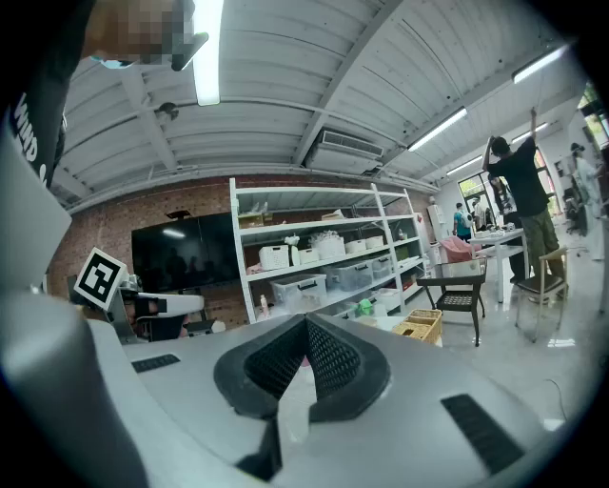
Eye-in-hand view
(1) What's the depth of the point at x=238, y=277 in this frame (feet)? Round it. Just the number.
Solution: 4
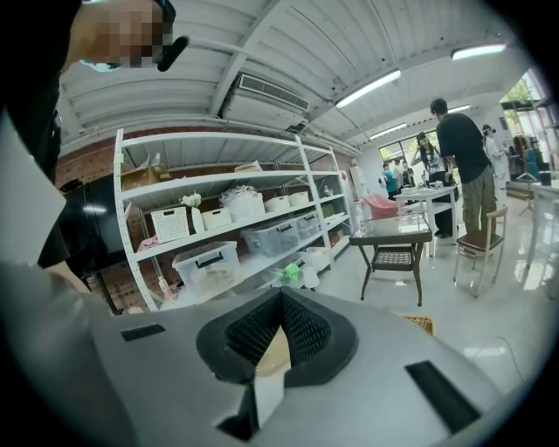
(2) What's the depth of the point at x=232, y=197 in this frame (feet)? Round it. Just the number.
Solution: 4
